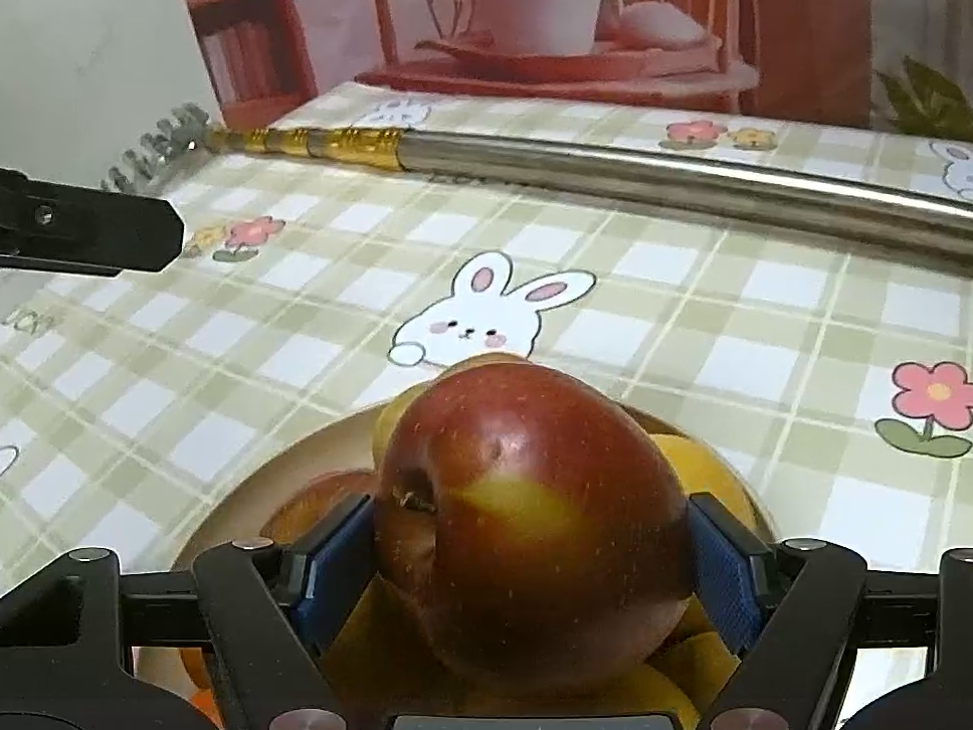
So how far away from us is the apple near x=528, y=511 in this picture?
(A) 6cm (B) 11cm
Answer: (B) 11cm
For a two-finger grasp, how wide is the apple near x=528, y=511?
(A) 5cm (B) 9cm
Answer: (A) 5cm
